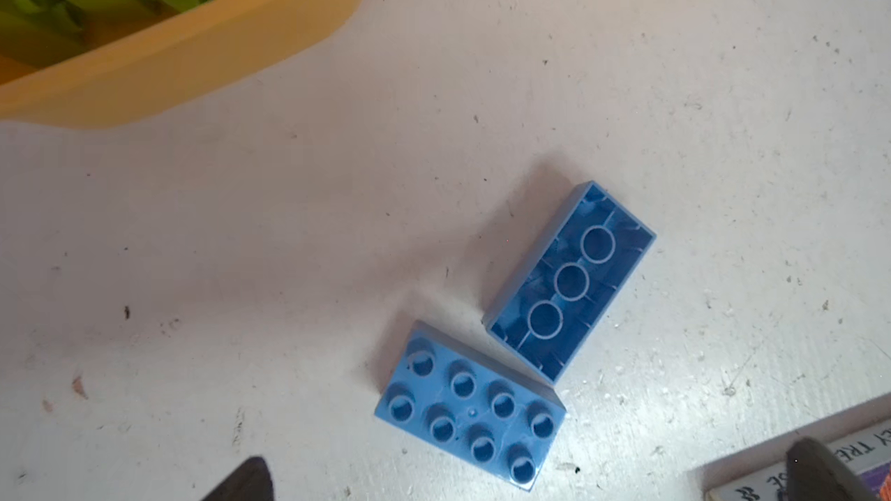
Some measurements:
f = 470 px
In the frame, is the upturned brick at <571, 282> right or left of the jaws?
right

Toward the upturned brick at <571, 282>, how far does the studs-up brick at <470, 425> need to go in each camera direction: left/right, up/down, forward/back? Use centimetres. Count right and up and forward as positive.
[3.7, 4.8, 0.3]

